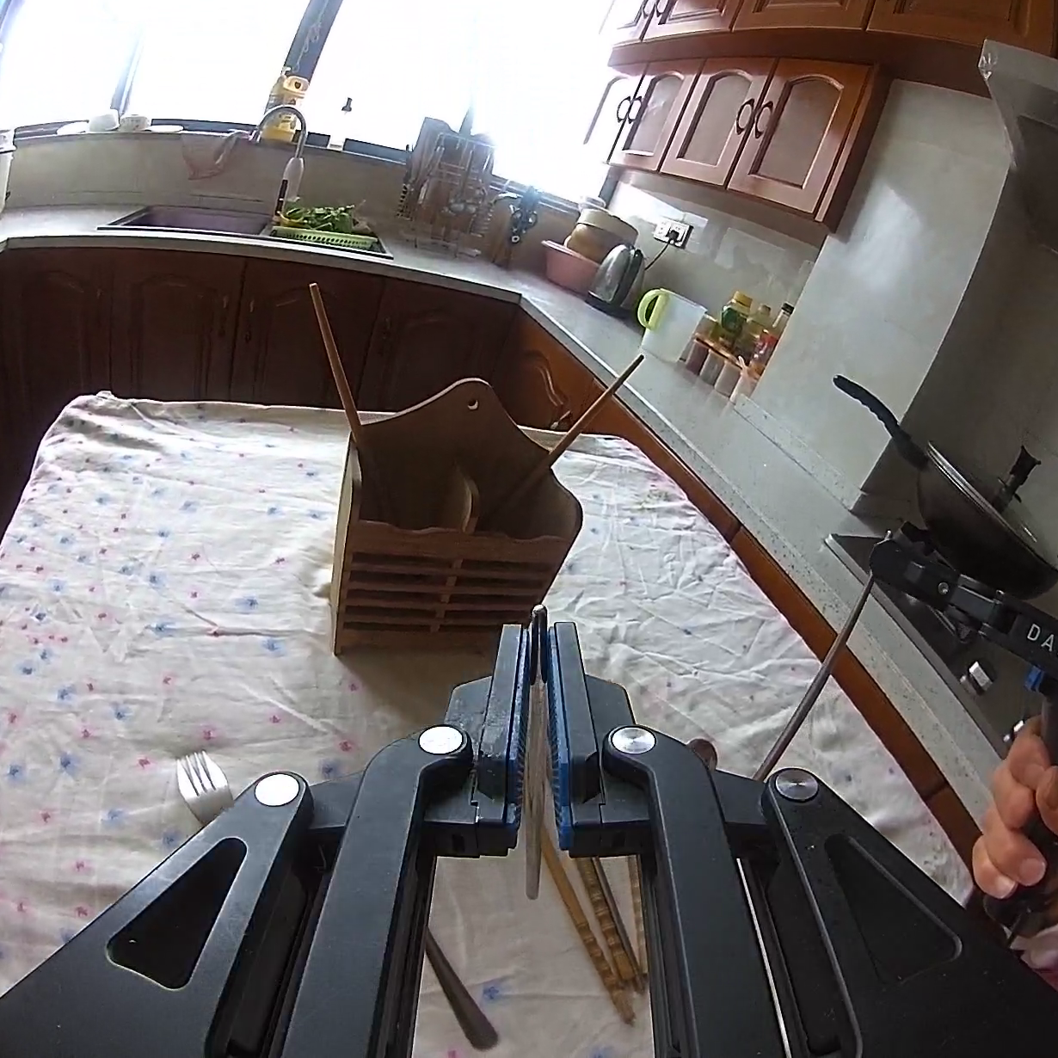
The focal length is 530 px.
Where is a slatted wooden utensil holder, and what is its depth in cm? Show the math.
Location: (416, 578)
Opposite edges: (338, 518), (581, 510)
Apparent span = √((581 − 338)² + (518 − 510)²) = 243 px
Real span ≈ 15.2 cm
Depth = focal length × real span / apparent span = 530 × 15.2 / 243 = 33.2 cm
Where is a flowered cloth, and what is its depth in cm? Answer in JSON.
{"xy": [153, 617], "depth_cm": 29.5}
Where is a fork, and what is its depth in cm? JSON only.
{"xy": [201, 780], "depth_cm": 22.1}
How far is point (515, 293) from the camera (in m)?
1.324
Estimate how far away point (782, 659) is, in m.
0.504
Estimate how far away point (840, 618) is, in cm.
53.8
